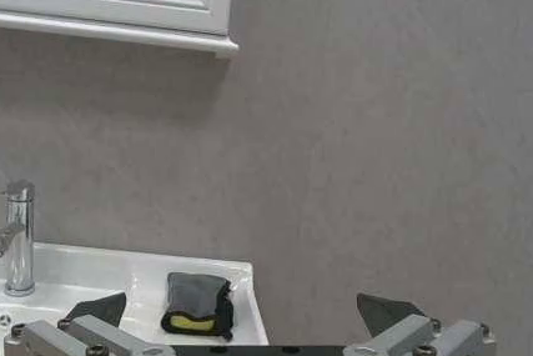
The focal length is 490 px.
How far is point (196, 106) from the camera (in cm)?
86.3
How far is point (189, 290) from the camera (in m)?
0.789
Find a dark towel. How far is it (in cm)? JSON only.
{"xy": [196, 304], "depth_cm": 75.5}
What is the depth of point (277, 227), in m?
0.913
